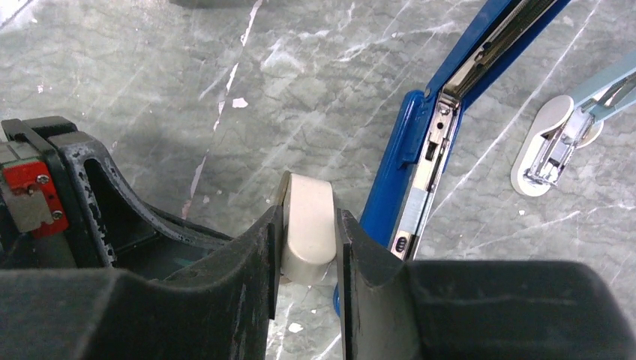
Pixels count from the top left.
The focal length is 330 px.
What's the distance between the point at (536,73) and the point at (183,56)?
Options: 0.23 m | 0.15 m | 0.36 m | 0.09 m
0.23 m
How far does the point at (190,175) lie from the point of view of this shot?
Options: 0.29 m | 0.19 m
0.19 m
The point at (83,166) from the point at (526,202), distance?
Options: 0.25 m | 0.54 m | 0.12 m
0.25 m
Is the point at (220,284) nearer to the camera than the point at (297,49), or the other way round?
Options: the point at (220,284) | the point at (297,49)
the point at (220,284)
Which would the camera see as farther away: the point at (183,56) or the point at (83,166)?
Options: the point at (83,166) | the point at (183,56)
the point at (183,56)
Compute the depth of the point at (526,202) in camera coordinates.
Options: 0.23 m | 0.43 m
0.23 m
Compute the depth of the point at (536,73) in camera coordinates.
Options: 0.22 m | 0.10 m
0.22 m
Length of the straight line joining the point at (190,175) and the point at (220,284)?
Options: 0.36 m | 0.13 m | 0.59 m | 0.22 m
0.13 m
